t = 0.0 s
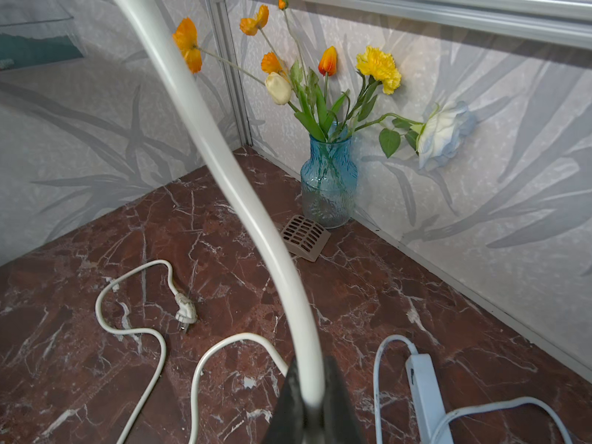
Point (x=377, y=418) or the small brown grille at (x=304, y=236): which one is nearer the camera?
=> point (x=377, y=418)
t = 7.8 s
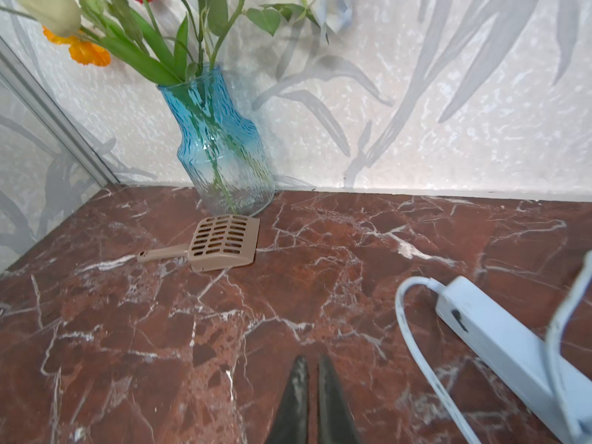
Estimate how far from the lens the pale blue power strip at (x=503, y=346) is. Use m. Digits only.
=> 0.183
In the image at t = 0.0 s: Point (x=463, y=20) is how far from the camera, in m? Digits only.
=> 0.270
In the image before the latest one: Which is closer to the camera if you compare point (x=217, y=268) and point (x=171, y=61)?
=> point (x=171, y=61)
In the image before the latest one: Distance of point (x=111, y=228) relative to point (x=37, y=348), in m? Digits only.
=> 0.254
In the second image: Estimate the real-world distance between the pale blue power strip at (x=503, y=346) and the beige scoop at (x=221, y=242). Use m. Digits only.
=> 0.327
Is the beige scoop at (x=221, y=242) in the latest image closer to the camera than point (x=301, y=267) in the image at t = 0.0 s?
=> yep
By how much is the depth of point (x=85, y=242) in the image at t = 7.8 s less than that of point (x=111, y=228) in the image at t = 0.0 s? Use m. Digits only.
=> 0.142
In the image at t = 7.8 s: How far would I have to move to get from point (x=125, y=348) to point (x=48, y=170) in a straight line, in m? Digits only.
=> 0.465
